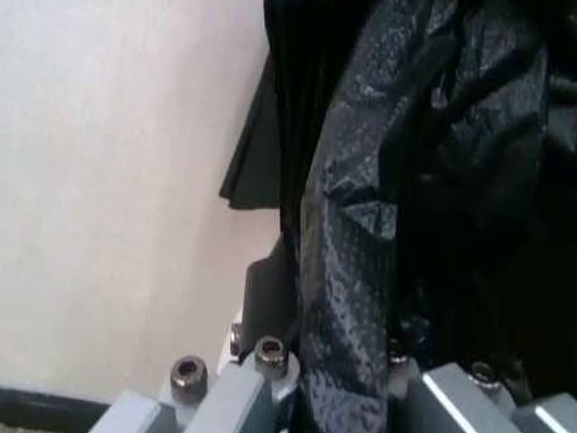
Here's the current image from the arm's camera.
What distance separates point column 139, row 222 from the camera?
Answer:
0.377 m
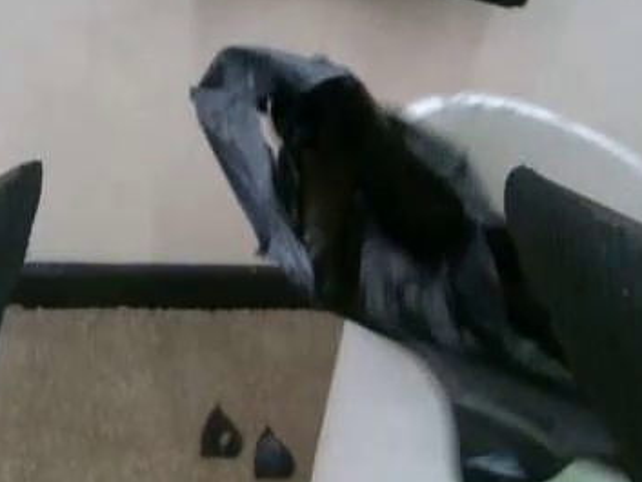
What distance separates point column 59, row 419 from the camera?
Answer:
0.581 m
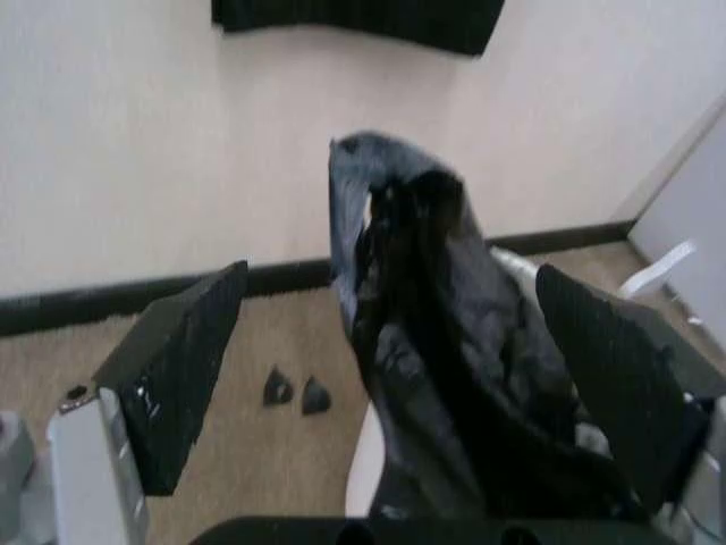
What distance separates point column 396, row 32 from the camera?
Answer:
0.409 m
